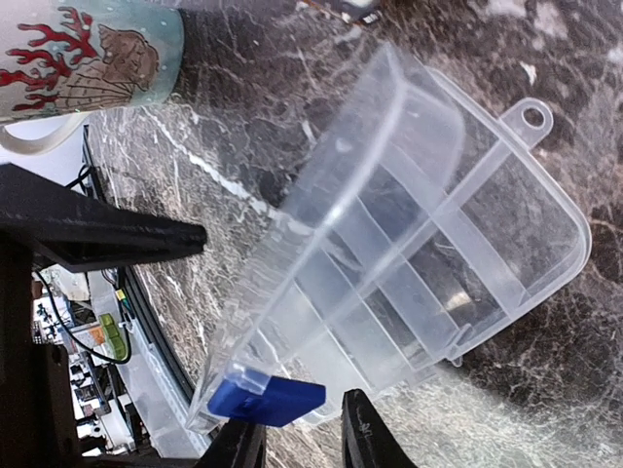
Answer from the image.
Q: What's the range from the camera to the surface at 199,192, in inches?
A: ~7.7 in.
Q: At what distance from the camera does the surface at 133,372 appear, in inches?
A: ~19.4 in.
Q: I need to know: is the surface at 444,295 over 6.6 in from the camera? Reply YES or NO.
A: NO.
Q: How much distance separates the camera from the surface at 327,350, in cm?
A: ~13.4 cm.
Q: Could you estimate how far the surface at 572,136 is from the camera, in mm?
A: ~61 mm.
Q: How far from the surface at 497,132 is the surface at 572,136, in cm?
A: ~2.1 cm.
